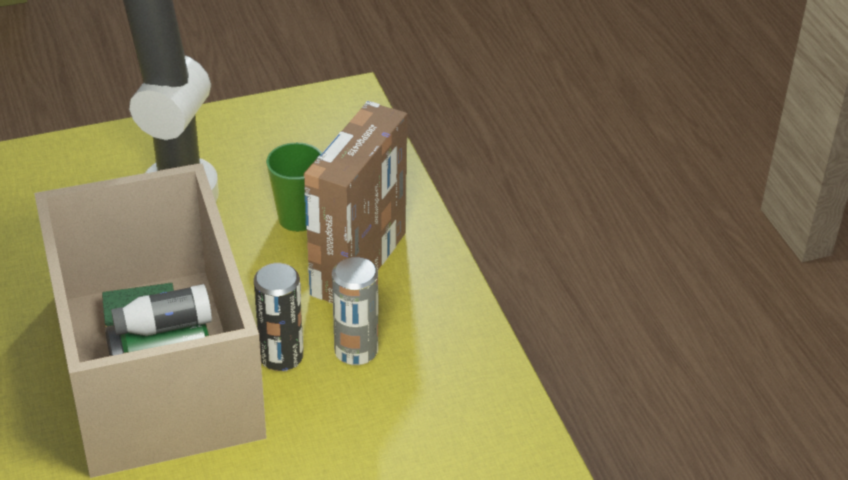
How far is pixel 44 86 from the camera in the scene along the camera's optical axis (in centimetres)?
352.5

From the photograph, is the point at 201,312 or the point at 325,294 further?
the point at 325,294

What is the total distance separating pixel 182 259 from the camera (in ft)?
6.265

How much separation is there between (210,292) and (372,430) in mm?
303

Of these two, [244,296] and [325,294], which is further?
[325,294]

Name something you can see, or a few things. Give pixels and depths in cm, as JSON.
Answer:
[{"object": "can", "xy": [355, 310], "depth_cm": 175.9}, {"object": "bottle", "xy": [163, 312], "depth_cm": 171.0}]

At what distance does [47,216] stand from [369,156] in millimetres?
380

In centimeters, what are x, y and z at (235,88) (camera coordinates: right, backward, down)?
(-43.7, -353.4, -35.1)

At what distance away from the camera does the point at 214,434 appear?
5.598 feet

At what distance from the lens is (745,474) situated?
8.897ft

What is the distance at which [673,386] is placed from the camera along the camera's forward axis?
112.84 inches

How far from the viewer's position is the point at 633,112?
349.6 cm

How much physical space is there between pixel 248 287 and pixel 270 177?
145mm

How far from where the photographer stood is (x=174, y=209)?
185.3 cm

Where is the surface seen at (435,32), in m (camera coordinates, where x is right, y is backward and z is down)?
(0.028, -3.720, -0.507)

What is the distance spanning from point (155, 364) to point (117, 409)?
0.073m

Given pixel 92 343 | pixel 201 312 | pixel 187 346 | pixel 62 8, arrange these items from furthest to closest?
pixel 62 8 → pixel 92 343 → pixel 201 312 → pixel 187 346

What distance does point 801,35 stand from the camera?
2941mm
